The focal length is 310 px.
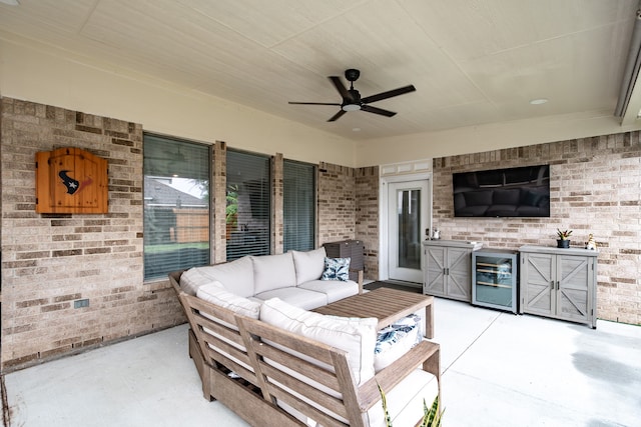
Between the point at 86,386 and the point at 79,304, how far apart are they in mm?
945

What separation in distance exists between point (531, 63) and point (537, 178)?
7.20 feet

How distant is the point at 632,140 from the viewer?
4.12 metres

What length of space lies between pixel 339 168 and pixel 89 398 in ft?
16.9

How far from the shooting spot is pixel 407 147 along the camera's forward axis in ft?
20.1

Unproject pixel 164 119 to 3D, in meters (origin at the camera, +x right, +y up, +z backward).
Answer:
(-1.92, 1.16, -3.84)

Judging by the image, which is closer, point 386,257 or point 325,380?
point 325,380

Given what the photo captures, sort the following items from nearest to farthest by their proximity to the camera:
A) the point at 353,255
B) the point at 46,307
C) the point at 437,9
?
1. the point at 437,9
2. the point at 46,307
3. the point at 353,255

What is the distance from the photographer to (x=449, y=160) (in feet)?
18.4

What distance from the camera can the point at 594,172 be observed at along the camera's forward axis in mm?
4355

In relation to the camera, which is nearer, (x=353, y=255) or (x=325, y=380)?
(x=325, y=380)

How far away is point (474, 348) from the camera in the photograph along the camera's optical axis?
130 inches

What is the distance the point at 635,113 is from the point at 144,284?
19.9 ft

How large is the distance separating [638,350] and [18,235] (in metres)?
6.25

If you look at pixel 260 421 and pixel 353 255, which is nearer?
pixel 260 421

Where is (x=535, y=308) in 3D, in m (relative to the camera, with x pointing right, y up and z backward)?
(2.99, -1.32, -4.34)

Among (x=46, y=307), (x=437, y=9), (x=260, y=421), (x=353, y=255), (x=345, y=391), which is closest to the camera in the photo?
(x=345, y=391)

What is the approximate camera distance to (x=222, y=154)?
14.4 ft

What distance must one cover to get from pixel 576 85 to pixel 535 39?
1413 millimetres

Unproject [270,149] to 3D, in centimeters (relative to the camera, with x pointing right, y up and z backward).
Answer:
(-81, 105, -510)

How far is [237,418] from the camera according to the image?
2.16 metres

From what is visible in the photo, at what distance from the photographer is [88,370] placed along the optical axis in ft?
9.28

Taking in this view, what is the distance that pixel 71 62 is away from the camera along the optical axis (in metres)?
3.13
